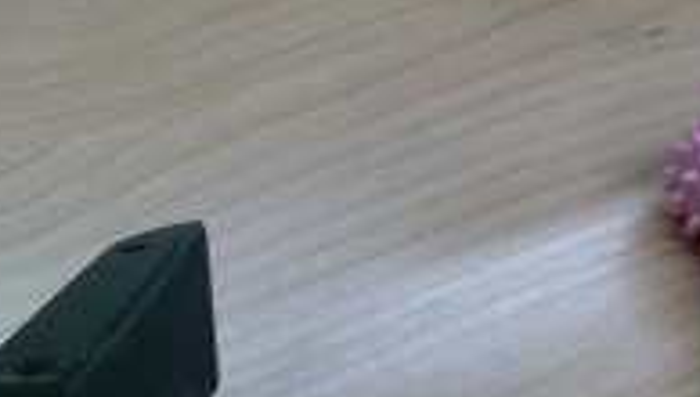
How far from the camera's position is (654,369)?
15.4 cm

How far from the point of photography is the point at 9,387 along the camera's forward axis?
0.065 metres

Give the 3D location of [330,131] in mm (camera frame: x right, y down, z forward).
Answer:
(-4, -16, 187)

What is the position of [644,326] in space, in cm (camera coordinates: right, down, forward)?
(6.2, 2.7, 16.0)

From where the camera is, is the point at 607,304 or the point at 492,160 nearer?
the point at 607,304

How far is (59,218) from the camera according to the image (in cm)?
17.2

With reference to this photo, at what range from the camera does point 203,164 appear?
0.181m

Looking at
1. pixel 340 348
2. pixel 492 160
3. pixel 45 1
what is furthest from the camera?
pixel 45 1

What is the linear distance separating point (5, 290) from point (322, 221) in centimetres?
6.5

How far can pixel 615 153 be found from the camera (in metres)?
0.185

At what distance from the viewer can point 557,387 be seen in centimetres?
15.2

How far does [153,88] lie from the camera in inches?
7.58

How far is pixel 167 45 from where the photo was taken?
0.656 ft

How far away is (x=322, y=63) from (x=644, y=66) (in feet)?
0.274

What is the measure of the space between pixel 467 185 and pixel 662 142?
2.03 inches

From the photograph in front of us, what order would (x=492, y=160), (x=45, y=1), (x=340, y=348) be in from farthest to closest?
(x=45, y=1) > (x=492, y=160) > (x=340, y=348)

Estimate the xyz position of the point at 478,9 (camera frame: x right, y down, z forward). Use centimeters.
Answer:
(3.5, -5.1, 21.0)

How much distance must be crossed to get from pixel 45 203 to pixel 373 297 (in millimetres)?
73

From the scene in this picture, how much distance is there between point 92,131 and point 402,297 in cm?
8.1

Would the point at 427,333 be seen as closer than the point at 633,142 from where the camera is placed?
Yes

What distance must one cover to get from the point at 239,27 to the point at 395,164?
0.186ft

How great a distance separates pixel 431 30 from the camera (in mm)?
205

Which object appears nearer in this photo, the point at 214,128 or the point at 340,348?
the point at 340,348
